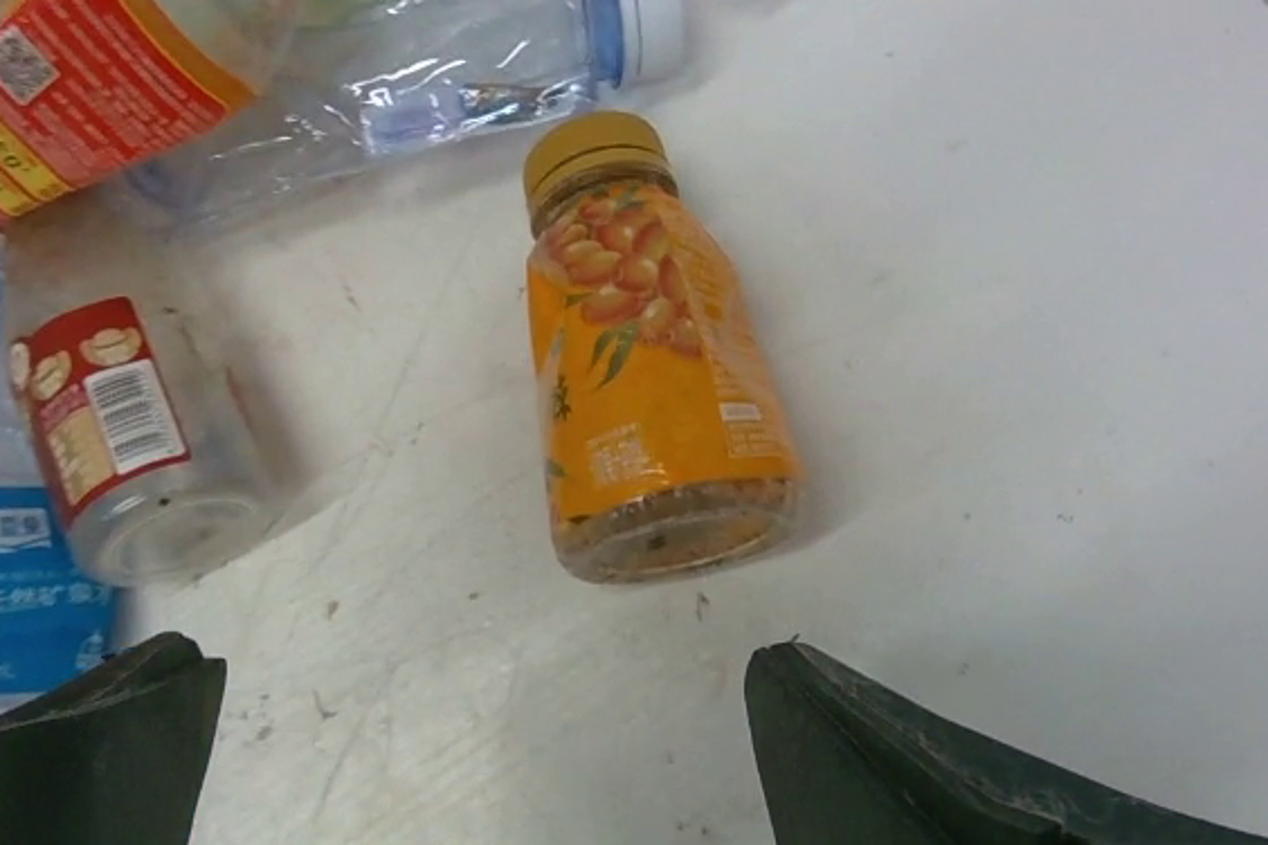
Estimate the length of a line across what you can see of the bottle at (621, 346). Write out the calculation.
Real span ≈ 5.2 cm
Opposite edges: (533, 356), (752, 332)
Apparent span = √((752 - 533)² + (356 - 332)²) = 220 px
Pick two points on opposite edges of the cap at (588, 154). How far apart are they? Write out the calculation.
Real span ≈ 3.6 cm
Opposite edges: (525, 176), (655, 132)
Apparent span = √((655 - 525)² + (176 - 132)²) = 137 px
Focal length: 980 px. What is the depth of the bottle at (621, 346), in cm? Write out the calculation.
Depth = focal length × real span / apparent span = 980 × 5.2 / 220 = 23.2 cm
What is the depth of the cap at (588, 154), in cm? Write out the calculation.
Depth = focal length × real span / apparent span = 980 × 3.6 / 137 = 25.8 cm
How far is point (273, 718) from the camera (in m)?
0.28
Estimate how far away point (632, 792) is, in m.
0.26
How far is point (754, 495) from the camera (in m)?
0.22
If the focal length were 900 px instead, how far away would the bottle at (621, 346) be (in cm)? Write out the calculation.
Depth = focal length × real span / apparent span = 900 × 5.2 / 220 = 21.3 cm
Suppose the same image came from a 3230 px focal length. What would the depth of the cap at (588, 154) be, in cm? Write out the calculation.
Depth = focal length × real span / apparent span = 3230 × 3.6 / 137 = 84.9 cm
